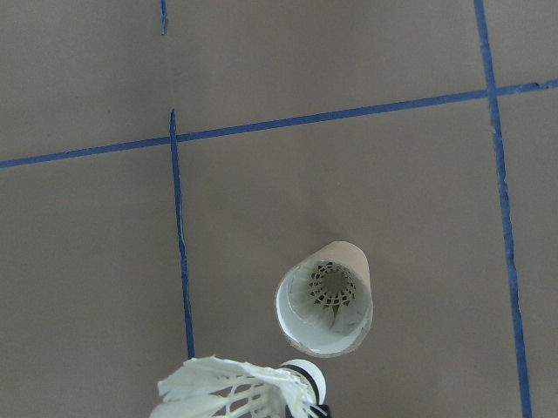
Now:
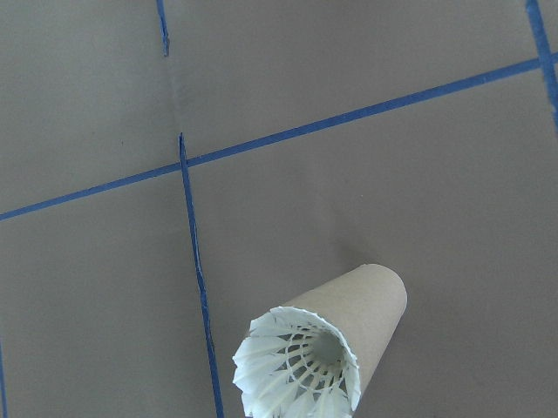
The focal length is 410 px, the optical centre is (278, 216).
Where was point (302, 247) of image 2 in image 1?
[282, 224]
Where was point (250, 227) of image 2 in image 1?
[235, 203]
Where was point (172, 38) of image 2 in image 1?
[171, 19]
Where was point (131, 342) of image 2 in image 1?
[103, 303]
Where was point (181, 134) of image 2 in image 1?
[173, 111]
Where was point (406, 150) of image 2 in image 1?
[378, 149]
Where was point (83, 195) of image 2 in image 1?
[60, 158]
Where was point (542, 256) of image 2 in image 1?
[474, 243]
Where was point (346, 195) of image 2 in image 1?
[325, 182]
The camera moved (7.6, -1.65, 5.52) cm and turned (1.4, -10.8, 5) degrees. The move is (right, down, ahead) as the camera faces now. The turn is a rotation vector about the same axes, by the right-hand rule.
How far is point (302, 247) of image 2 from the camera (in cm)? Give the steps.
Same point in image 1: (282, 224)
Lens distortion: small
Corrected for the turn = (282, 224) rotated by (-1.4, 10.8, -5) degrees = (361, 230)
Parallax in x = 361 - 302 = 59 px
Pixels from centre = 361 - 278 = 83 px
Depth = (focal length · move right - pixels from centre · move ahead) / parallax = (410 · 7.6 - 83 · 5.52) / 59 = (3116 - 458.16) / 59 = 2657.84 / 59 = 45.0 cm
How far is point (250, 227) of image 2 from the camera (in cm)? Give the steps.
Same point in image 1: (235, 203)
Lens distortion: small
Corrected for the turn = (235, 203) rotated by (-1.4, 10.8, -5) degrees = (312, 213)
Parallax in x = 312 - 250 = 62 px
Pixels from centre = 312 - 278 = 34 px
Depth = (focal length · move right - pixels from centre · move ahead) / parallax = (410 · 7.6 - 34 · 5.52) / 62 = (3116 - 187.68) / 62 = 2928.32 / 62 = 47.2 cm
